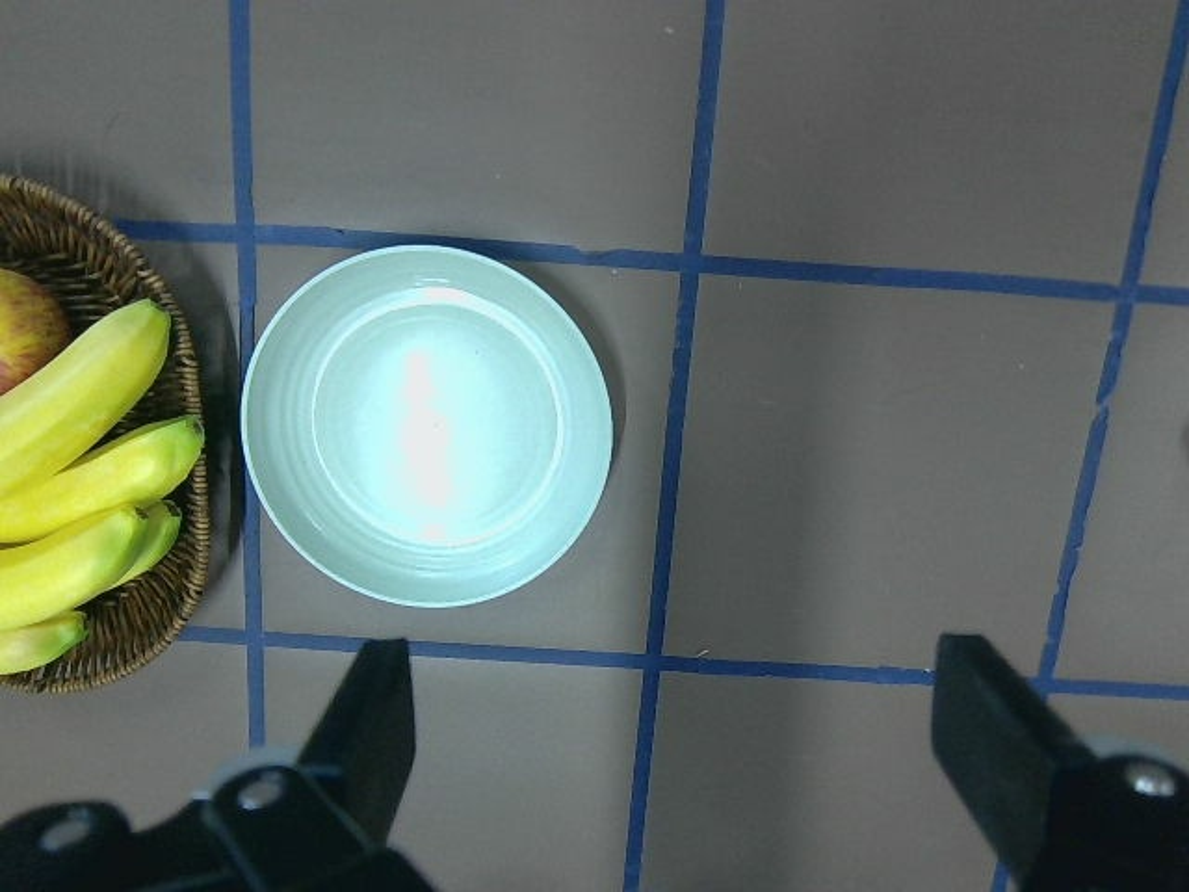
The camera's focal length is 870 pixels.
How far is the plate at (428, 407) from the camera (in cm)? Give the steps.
Physical span ≈ 19.7 cm
Edges: (242, 426), (612, 426)
Apparent span = 612 − 242 = 370 px
Depth = focal length × physical span ÷ apparent span = 870 × 19.7 ÷ 370 = 46.3 cm
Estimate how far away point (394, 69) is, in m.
0.444
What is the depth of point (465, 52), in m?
0.442
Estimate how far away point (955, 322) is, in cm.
47.6
